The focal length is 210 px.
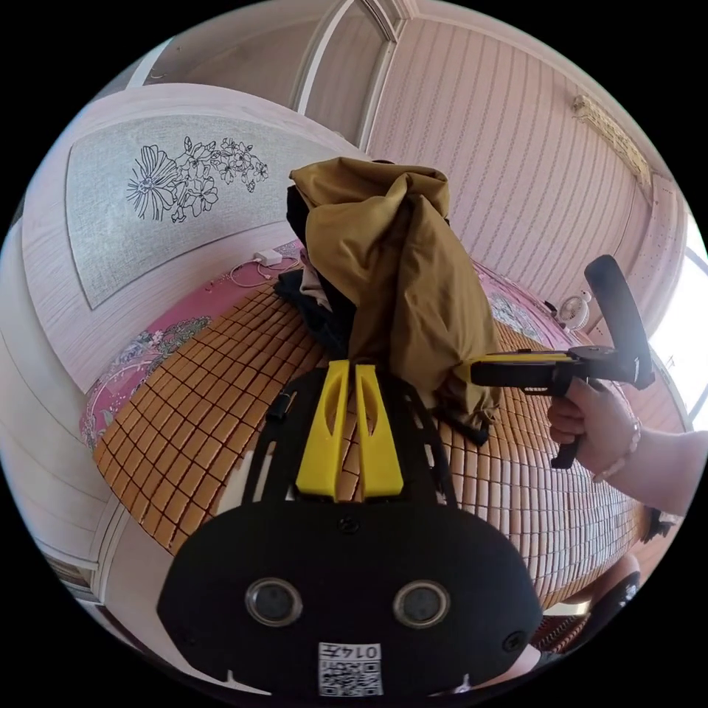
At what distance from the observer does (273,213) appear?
54.9cm

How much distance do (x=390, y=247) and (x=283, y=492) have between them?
22.1cm

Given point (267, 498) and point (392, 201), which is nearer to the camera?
point (267, 498)

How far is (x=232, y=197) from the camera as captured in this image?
378mm

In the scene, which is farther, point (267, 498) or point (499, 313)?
point (499, 313)

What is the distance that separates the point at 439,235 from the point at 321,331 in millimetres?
216

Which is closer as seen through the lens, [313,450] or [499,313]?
[313,450]

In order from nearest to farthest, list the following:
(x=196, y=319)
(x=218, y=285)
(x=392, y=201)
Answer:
(x=392, y=201), (x=196, y=319), (x=218, y=285)

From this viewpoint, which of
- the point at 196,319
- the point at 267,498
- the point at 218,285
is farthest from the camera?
the point at 218,285

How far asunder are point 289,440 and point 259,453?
0.041 feet

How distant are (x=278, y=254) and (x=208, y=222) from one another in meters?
0.24

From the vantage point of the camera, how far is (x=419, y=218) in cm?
17.9

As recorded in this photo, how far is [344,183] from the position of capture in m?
0.21

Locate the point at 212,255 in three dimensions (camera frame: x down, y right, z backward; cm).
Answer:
(-27.0, -37.4, -41.5)

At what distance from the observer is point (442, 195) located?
179 millimetres

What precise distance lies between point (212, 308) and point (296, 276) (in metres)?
0.19

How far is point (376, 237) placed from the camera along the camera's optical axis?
0.20 meters

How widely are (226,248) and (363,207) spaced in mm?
474

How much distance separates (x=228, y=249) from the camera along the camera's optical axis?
0.46m

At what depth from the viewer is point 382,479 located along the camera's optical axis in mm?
63

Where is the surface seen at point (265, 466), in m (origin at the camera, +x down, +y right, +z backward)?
(0.038, -0.033, -0.065)

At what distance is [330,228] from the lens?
0.663 ft

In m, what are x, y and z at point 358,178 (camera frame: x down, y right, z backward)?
(-0.235, 0.001, -0.208)
